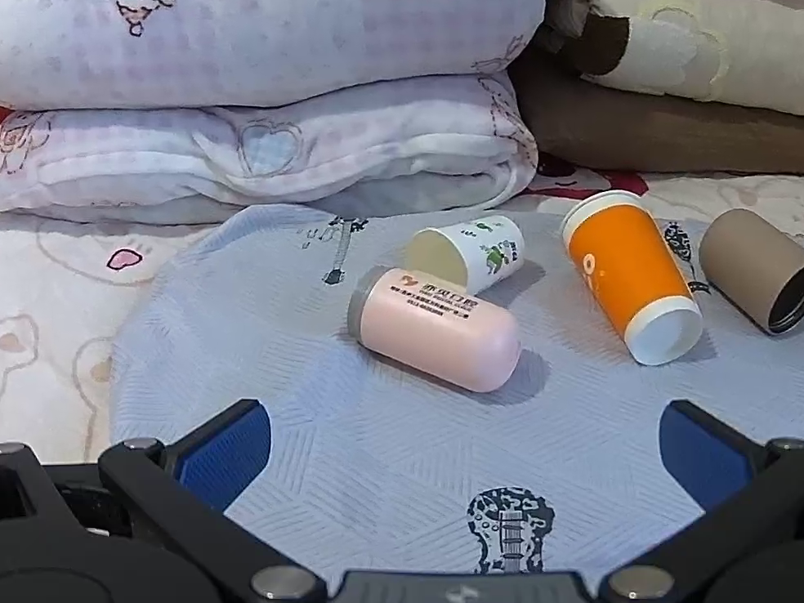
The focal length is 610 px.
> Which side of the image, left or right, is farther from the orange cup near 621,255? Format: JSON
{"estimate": "left"}
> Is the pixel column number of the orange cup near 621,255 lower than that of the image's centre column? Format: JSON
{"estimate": "no"}
